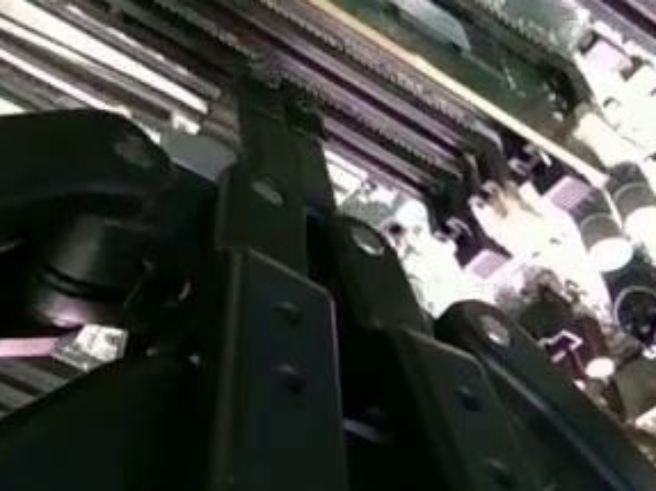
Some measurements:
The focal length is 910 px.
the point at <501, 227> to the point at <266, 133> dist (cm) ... 5.2
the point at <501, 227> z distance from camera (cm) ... 16.8
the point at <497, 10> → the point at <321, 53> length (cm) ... 3.0
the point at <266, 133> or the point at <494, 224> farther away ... point at <494, 224>
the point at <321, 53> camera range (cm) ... 15.7
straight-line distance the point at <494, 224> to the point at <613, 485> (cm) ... 7.1
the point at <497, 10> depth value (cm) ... 15.7
